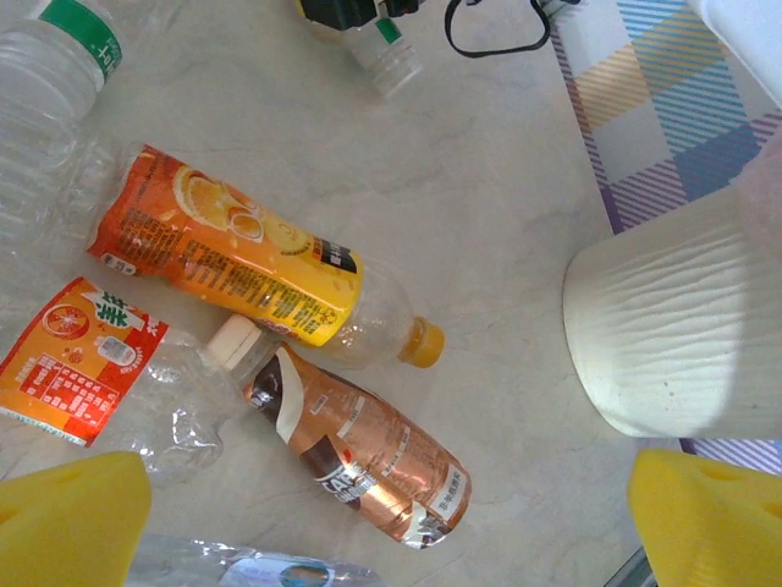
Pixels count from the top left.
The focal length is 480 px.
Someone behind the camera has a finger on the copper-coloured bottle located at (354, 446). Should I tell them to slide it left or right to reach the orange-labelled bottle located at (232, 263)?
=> Left
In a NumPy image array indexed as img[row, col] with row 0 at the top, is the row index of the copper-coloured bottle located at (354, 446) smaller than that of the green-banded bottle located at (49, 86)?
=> No
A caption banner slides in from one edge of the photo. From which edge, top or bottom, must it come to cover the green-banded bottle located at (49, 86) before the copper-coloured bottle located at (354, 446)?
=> Top
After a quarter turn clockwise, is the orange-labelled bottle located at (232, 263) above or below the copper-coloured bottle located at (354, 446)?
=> Above
